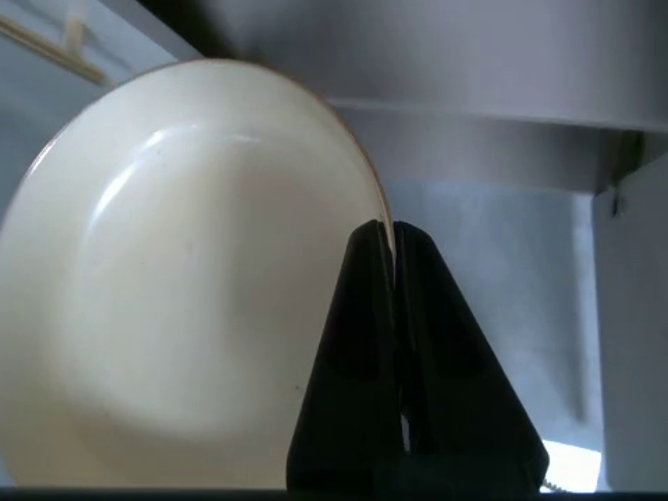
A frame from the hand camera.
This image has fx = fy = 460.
From where this photo was taken, how far away is point <125, 241>? I need it in centimetres. Round it. Approx. 19 centimetres.
What distance separates point <615, 28> from the camera? I need it in centimetres. Round it. Approx. 35 centimetres.
Which one's further back, point <304, 128> or point <657, 99>? Point <657, 99>.
How far away does point <484, 262> sit from the point where this was shot? I need it in centimetres. Round it. Approx. 74 centimetres.
